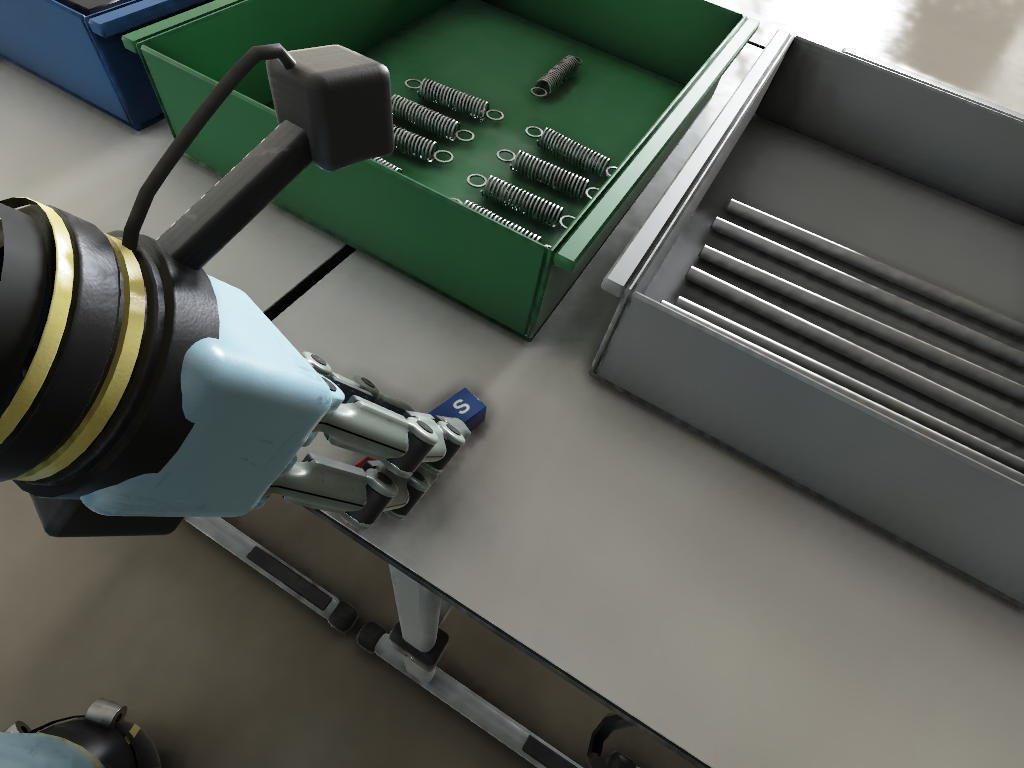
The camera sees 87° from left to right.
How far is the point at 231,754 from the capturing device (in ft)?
2.450

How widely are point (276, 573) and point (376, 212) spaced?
0.718 meters

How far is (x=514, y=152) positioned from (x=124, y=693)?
900mm

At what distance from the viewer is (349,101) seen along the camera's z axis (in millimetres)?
136

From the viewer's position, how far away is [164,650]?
80.3 centimetres

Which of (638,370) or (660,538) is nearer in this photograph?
(660,538)

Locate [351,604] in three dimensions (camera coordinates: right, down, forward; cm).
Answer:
(-26.0, 35.7, 87.2)

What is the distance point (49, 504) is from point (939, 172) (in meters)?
0.647

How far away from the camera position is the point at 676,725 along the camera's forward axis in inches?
9.05

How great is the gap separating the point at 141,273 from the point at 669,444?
260mm

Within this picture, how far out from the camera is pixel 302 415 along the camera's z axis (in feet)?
0.507

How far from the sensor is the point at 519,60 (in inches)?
20.51

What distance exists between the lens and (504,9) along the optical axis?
22.64 inches

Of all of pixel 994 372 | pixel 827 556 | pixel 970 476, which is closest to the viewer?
pixel 970 476

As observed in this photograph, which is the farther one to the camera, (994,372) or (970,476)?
(994,372)

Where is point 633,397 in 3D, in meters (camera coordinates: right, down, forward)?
(0.072, 0.008, 0.319)

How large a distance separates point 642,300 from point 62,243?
0.720 ft

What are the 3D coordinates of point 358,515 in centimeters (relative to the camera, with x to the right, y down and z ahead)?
(-5.8, 5.0, 20.4)

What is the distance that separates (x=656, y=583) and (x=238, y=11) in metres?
0.448

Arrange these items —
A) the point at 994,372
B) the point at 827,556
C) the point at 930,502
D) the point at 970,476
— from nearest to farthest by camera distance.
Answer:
1. the point at 970,476
2. the point at 930,502
3. the point at 827,556
4. the point at 994,372

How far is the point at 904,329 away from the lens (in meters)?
0.383

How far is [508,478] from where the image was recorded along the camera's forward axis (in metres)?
0.282

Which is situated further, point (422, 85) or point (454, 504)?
point (422, 85)
